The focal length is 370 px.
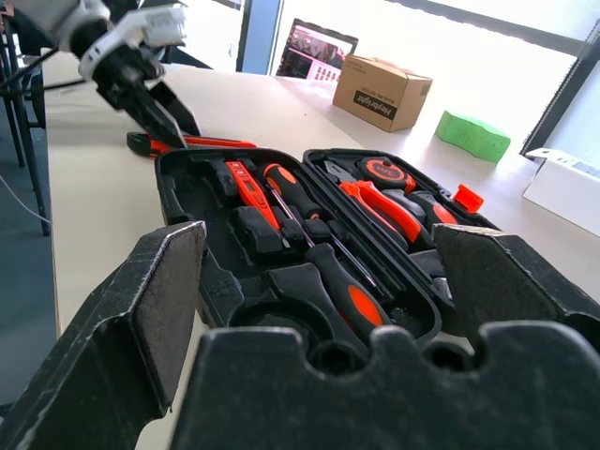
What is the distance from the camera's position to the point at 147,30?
0.330 m

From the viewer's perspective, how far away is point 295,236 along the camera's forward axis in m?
0.284

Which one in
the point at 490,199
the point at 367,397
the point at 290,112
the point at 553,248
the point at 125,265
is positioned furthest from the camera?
the point at 290,112

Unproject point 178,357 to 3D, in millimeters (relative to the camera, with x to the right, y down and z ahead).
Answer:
(-24, 28, 76)

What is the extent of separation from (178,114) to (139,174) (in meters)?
0.096

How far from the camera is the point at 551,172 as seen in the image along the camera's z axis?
1.585 feet

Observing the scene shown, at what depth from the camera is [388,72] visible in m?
0.640

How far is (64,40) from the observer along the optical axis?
1.093 feet

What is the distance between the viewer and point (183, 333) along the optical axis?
0.262 feet

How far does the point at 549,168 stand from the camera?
1.585 ft

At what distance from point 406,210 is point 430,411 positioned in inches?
12.80

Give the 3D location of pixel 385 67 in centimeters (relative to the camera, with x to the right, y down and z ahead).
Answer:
(16.8, -28.8, 68.6)

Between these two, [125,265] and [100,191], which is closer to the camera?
[125,265]

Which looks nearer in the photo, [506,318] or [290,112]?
[506,318]

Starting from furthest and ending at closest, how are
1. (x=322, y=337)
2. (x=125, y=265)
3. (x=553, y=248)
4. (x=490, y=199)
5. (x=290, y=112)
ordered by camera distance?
1. (x=290, y=112)
2. (x=490, y=199)
3. (x=553, y=248)
4. (x=322, y=337)
5. (x=125, y=265)

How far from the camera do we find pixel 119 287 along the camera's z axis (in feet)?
0.205

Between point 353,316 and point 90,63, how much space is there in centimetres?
31.4

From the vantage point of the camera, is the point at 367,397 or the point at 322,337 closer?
the point at 367,397

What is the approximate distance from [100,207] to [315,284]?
0.181m

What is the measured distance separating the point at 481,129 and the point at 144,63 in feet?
1.850

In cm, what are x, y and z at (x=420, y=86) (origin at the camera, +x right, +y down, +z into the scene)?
(22.8, -24.7, 67.2)

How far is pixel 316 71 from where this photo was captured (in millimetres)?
1199

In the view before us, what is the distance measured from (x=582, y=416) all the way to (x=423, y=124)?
2.687 feet
